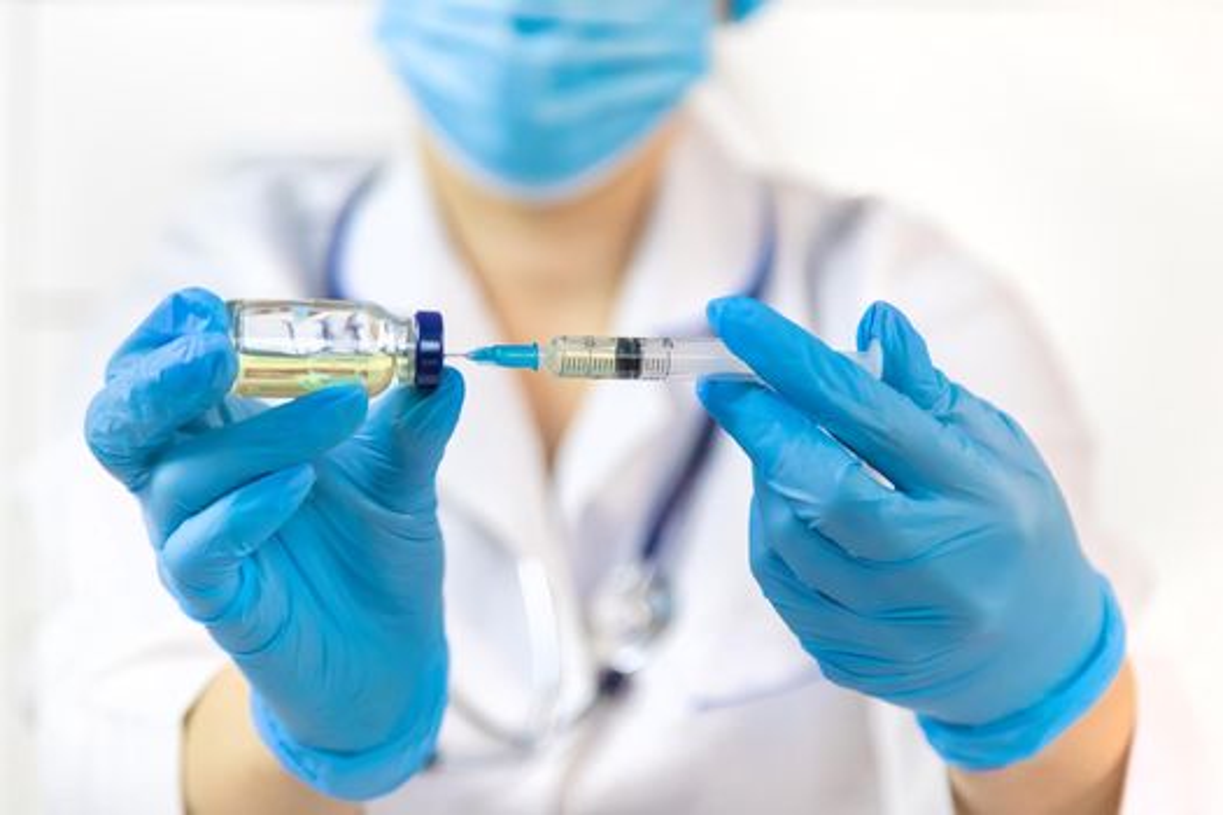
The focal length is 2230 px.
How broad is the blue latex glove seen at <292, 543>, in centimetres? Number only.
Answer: 10.3
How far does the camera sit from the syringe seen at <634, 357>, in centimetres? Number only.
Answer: 67.8
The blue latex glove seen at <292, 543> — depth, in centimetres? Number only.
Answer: 71.2
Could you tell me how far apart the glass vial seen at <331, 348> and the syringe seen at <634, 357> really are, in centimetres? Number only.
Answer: 9.1
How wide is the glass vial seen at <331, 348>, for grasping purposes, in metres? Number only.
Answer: 0.025
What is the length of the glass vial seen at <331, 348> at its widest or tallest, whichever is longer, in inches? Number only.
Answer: 2.5
